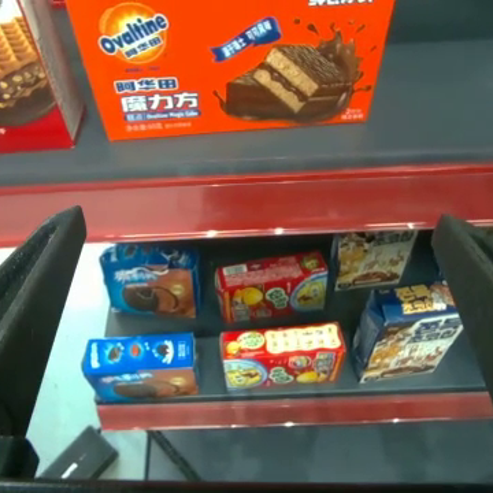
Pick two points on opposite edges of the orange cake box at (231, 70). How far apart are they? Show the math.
Physical size ≈ 15.8 cm
Endpoints: (86, 70), (378, 70)
Size in pixels = 378 − 86 = 292 px
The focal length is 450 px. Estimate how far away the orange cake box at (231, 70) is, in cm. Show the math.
Distance from the camera = focal length × physical size / size in pixels = 450 × 15.8 / 292 = 24.3 cm
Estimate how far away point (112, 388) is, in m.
0.517
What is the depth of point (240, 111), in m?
0.262
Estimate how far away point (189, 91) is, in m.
0.250
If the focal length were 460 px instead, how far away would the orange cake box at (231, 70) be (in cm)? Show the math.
Distance from the camera = focal length × physical size / size in pixels = 460 × 15.8 / 292 = 24.9 cm
